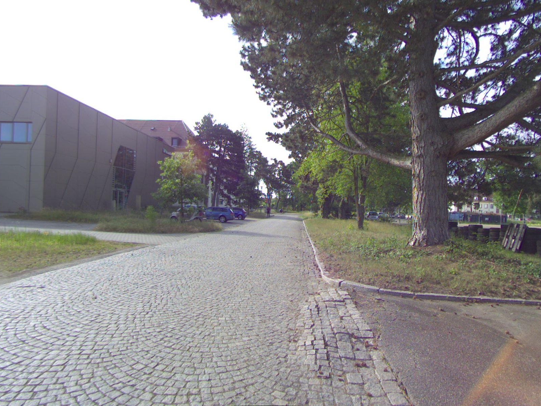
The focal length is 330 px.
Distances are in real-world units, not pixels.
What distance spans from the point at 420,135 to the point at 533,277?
451cm

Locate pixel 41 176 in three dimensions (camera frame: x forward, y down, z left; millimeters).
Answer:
(26683, -2029, 18400)

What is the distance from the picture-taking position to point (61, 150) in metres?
28.8

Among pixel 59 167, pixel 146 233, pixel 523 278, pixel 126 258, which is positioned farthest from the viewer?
pixel 59 167

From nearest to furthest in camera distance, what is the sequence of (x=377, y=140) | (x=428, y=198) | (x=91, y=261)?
(x=91, y=261) → (x=428, y=198) → (x=377, y=140)

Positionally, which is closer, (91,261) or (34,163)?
(91,261)

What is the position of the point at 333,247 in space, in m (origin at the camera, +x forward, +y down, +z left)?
(10.72, 1.39, -2.05)

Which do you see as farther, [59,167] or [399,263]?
[59,167]

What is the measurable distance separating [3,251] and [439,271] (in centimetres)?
1088

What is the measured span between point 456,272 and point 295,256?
4.55m

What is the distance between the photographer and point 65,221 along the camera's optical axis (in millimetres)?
19478

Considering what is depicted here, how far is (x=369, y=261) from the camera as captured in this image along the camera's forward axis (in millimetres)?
7243

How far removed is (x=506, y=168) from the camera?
12.0 metres

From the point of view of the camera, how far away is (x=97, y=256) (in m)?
8.80

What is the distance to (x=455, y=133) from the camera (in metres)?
9.14

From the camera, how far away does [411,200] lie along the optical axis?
31.9 ft

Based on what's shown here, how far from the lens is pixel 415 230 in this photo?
31.2 ft

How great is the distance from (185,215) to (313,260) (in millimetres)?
15035

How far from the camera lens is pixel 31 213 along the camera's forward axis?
72.8ft

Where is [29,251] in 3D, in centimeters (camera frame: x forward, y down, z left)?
(915, 129, 663)

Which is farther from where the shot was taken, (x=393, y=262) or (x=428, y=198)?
(x=428, y=198)

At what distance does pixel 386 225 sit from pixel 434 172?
13940mm

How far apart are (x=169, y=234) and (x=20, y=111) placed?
20742 millimetres
